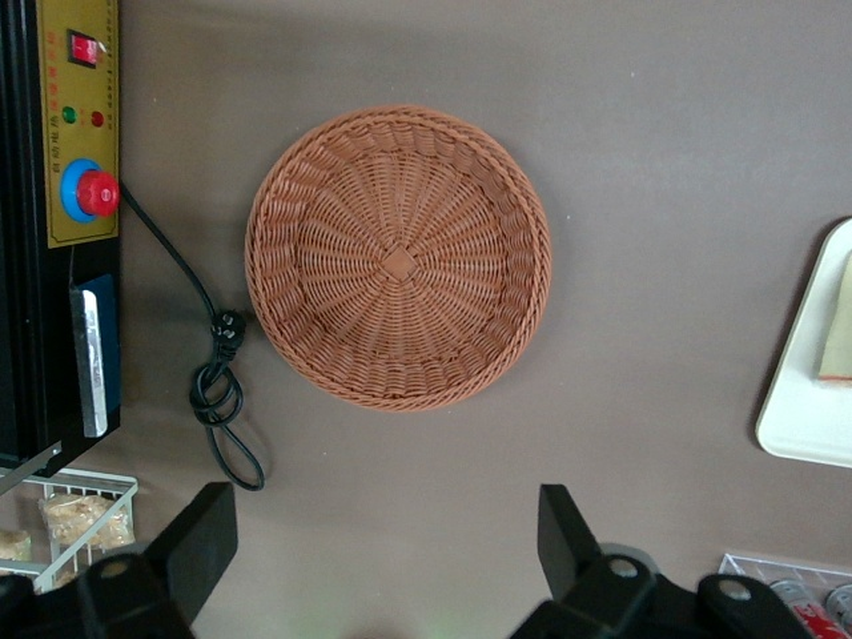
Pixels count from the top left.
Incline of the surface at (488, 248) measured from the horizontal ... 8 degrees
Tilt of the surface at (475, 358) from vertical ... 30 degrees
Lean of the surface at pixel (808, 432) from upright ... 89 degrees
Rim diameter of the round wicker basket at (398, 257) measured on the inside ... 27.4 centimetres
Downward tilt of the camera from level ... 74 degrees
